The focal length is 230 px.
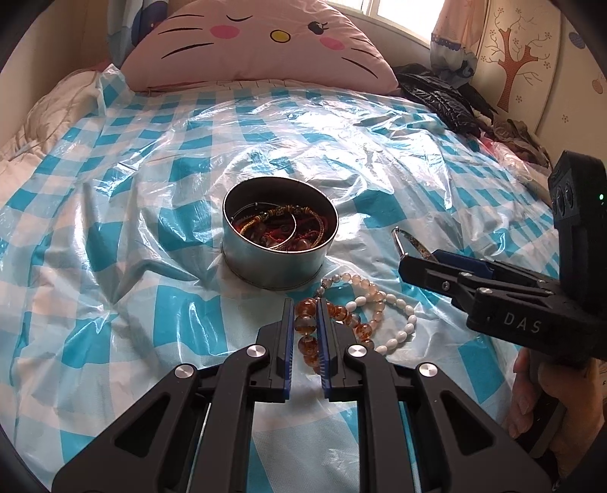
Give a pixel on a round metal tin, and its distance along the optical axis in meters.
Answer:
(279, 273), 0.177 meters

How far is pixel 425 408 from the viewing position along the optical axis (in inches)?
1.91

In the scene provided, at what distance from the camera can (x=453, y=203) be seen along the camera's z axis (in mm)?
298

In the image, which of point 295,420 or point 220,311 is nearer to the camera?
point 295,420

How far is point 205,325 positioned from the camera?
0.478ft

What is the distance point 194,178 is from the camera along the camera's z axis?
9.73 inches

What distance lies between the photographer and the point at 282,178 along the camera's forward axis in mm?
223

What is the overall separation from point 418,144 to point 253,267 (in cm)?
49.8

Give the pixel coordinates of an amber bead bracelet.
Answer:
(303,324)

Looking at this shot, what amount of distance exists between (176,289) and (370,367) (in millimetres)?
149

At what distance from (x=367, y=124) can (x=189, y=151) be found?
1.560ft

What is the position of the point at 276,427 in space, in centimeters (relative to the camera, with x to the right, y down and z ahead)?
(-1.4, 10.2, 10.3)

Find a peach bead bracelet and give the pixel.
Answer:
[364,282]

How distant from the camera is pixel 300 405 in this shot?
118 millimetres

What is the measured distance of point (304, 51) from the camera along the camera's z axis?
61.3 centimetres

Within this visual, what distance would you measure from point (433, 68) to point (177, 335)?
1.663 m

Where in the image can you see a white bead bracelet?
[402, 326]

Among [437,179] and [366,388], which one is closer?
[366,388]

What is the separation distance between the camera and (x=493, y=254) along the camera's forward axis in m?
0.257

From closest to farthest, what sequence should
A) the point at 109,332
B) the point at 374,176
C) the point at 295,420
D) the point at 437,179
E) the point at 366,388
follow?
the point at 366,388 → the point at 295,420 → the point at 109,332 → the point at 374,176 → the point at 437,179

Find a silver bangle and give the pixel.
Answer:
(408, 237)

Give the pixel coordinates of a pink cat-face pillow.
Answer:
(258, 41)

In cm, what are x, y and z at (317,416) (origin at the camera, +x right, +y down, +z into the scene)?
(1.0, 10.2, 11.3)
